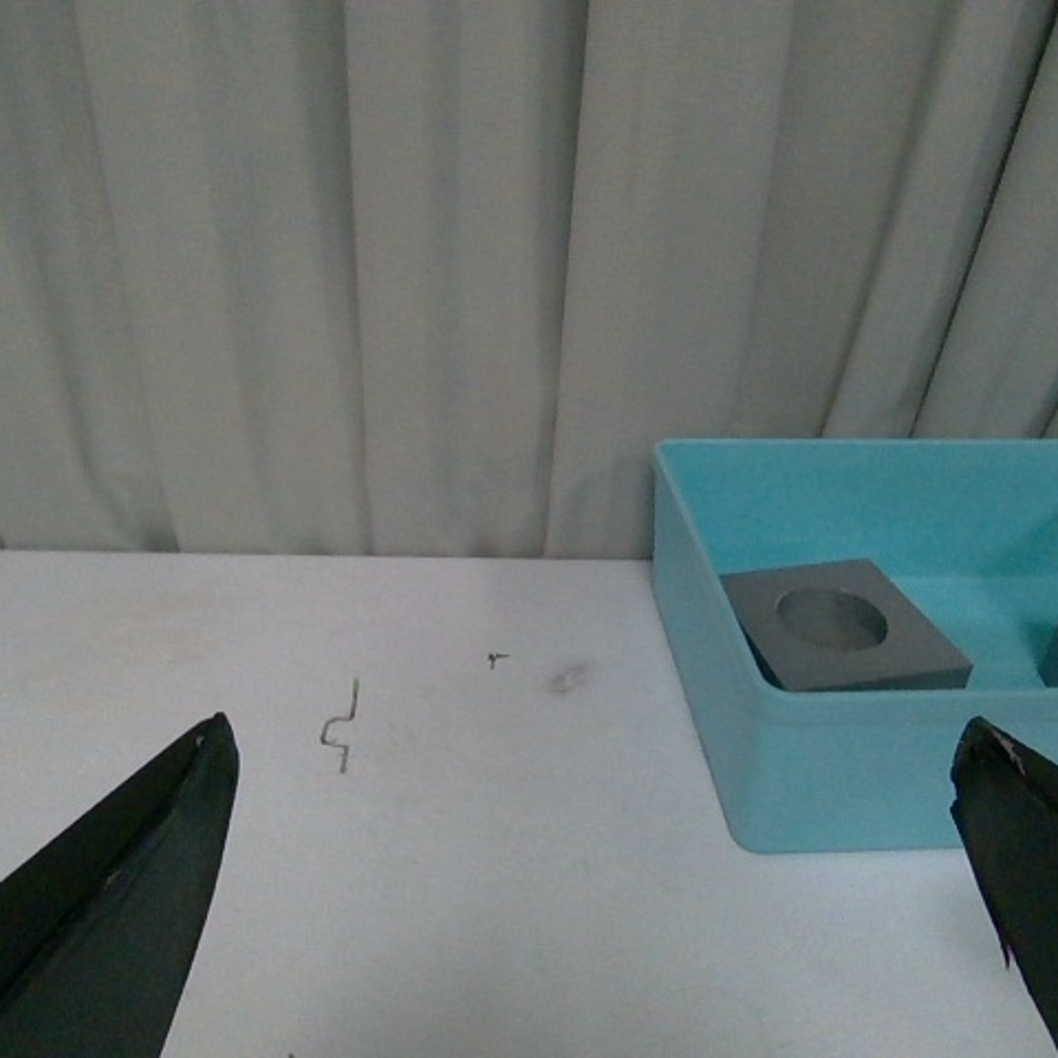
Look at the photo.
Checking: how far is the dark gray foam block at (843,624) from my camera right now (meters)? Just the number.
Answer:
0.424
